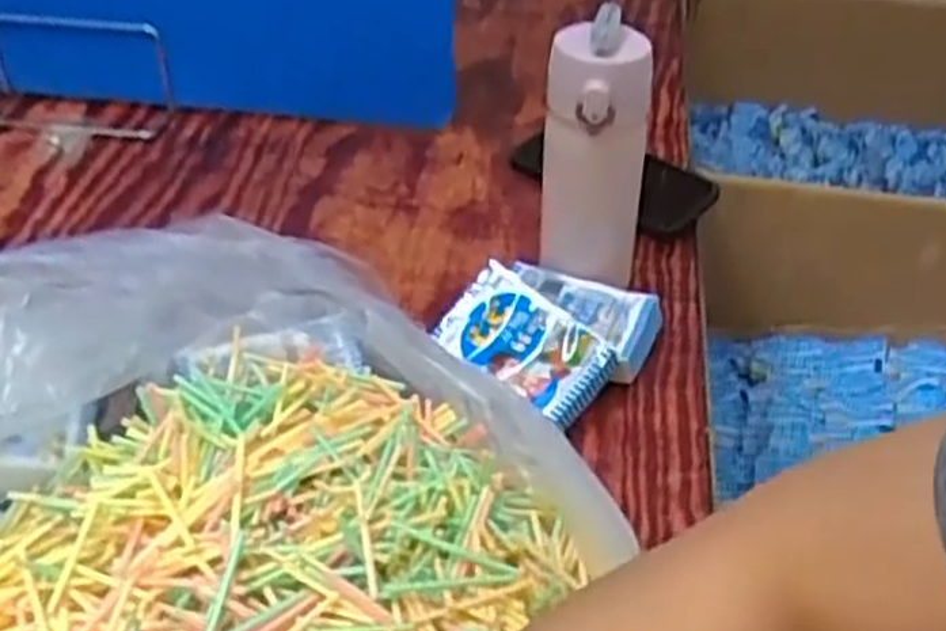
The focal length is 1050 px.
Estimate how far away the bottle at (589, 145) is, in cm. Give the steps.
Opposite edges: (605, 3), (585, 279)
True size ≈ 18.9 cm
Size in the image = √((605 - 585)² + (279 - 3)²) = 277 px
Depth = focal length · true size / size in the image = 1050 · 18.9 / 277 = 71.6 cm
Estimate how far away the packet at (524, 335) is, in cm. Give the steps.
Opposite edges: (461, 296), (596, 398)
True size ≈ 10.7 cm
Size in the image = √((596 - 461)² + (398 - 296)²) = 169 px
Depth = focal length · true size / size in the image = 1050 · 10.7 / 169 = 66.5 cm
